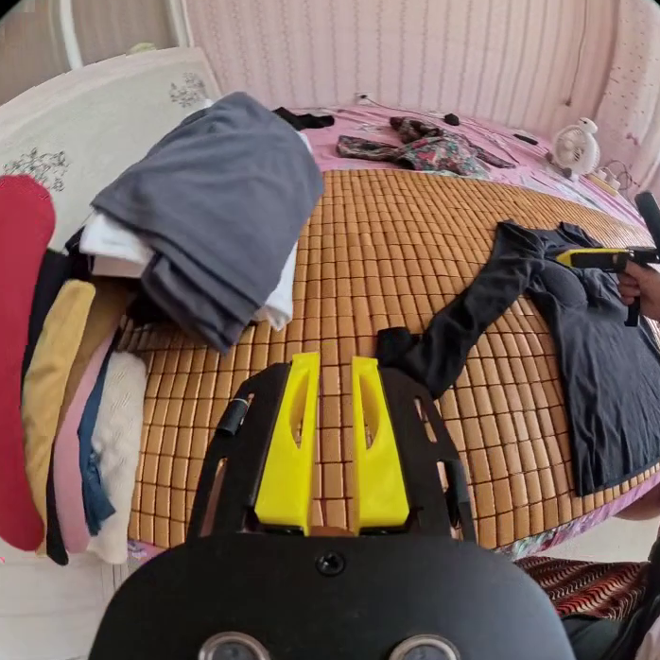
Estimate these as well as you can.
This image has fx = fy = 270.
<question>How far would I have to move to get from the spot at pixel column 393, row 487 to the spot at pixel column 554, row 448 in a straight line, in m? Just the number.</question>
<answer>0.412</answer>
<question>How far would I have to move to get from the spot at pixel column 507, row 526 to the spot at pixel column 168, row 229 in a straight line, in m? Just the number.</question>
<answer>0.531</answer>
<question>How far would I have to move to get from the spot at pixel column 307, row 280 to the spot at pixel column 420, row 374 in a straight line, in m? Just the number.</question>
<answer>0.279</answer>
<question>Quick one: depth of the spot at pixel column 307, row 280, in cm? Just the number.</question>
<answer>51.2</answer>
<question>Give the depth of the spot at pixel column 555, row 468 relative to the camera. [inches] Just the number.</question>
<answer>10.5</answer>
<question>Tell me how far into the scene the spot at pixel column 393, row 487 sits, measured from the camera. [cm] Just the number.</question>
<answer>6.4</answer>
